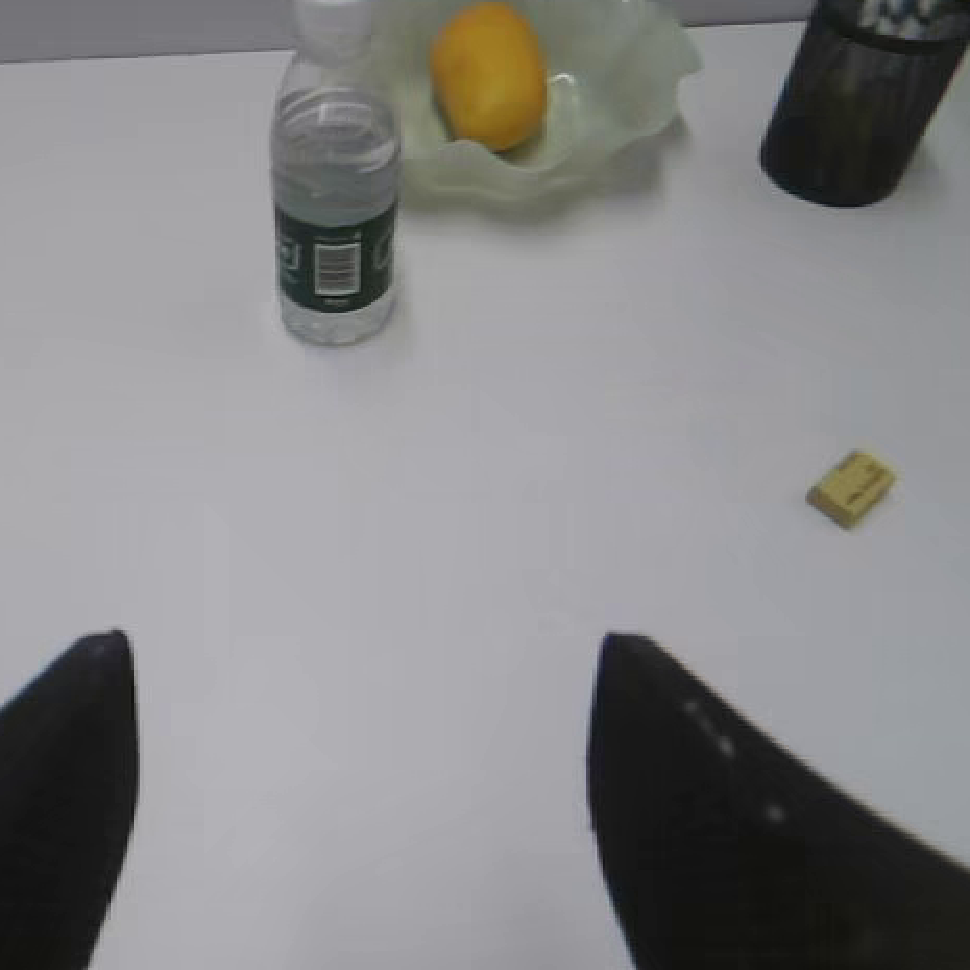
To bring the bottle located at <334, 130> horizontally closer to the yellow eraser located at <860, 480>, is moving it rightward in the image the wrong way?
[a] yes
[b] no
b
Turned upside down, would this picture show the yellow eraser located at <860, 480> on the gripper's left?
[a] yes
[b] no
a
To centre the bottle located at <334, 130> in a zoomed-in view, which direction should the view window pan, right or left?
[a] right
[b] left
b
